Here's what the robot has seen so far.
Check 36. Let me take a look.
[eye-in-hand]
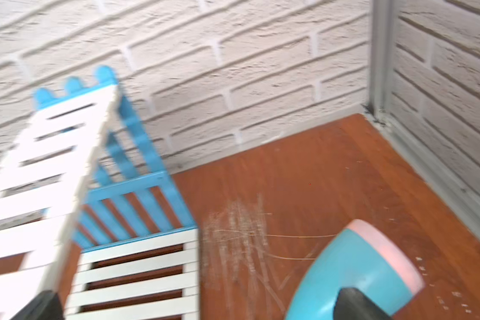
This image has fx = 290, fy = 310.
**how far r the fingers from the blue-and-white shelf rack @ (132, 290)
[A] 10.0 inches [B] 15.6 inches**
[B] 15.6 inches

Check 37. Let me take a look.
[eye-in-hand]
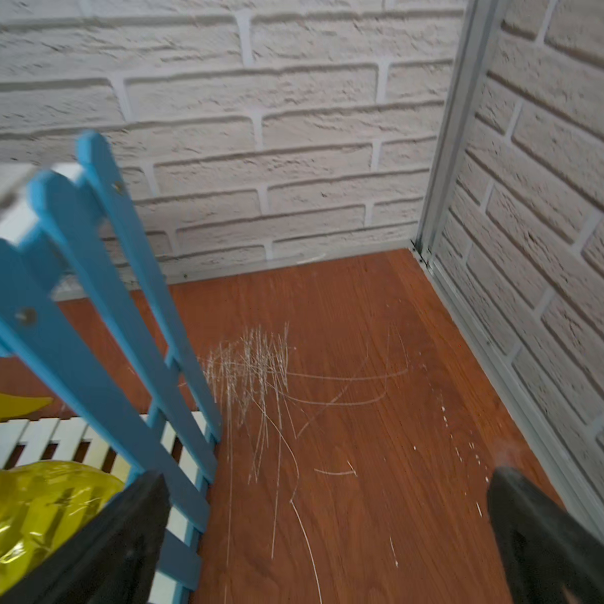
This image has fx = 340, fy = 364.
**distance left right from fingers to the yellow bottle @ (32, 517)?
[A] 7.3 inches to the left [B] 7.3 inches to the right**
[A] 7.3 inches to the left

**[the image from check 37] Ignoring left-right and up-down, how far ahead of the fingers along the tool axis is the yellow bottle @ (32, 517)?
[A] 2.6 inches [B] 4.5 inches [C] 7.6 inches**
[A] 2.6 inches

